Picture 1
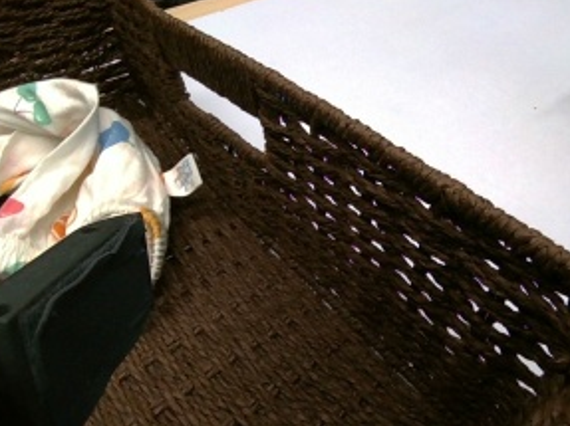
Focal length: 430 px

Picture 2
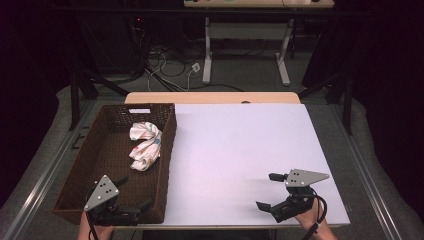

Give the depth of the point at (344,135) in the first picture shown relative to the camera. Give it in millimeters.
It's 147 mm away.
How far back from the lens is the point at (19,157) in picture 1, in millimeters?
Around 304 mm.
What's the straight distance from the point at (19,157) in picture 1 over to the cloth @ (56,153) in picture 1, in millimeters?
They're about 65 mm apart.
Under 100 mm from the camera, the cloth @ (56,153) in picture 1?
No
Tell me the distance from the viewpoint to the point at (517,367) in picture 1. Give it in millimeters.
Its depth is about 130 mm.
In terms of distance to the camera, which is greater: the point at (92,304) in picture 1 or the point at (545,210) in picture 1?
The point at (545,210) in picture 1.
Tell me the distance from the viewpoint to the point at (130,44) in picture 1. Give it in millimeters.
Roughly 323 mm.
